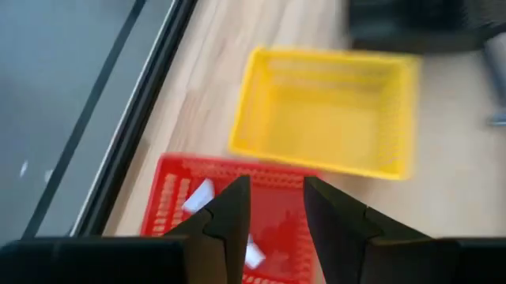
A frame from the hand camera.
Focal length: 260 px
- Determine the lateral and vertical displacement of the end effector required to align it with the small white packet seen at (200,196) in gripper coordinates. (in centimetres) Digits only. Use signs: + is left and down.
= [6.8, 8.7]
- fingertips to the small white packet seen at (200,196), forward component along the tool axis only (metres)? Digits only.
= 0.135
